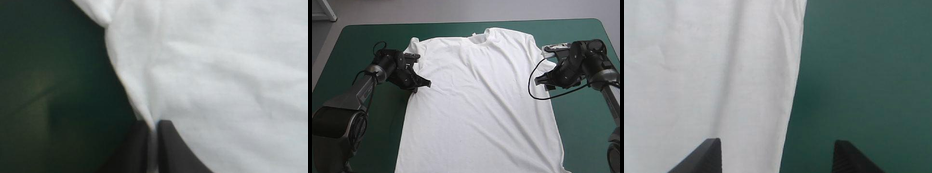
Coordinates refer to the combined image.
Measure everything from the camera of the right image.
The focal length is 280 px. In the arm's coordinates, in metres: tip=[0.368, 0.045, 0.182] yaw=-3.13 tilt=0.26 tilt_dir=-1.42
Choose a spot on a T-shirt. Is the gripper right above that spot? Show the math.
T-shirt: pixel (678, 48)
Where the gripper would land: (779, 113)
Error right in the image ~ -0.079 m
Error up in the image ~ 0.049 m
Image right, in the arm's axes = (cos(yaw), sin(yaw)) = (cos(-3.13), sin(-3.13)) = (-1.000, -0.012)
Image up, in the arm's axes = (-sin(yaw), cos(yaw)) = (0.012, -1.000)
Move = error right * image right + error up * image up = -0.079 * (-1.000, -0.012) + 0.049 * (0.012, -1.000) = (0.080, -0.048) m
Target = tip + move = (0.368, 0.045) + (0.080, -0.048) = (0.448, -0.003) m
Length of the move = sqrt(0.080**2 + (-0.048)**2) = 0.093 m
Lined up (within 0.02 m)? 0.093 >= 0.02, so no
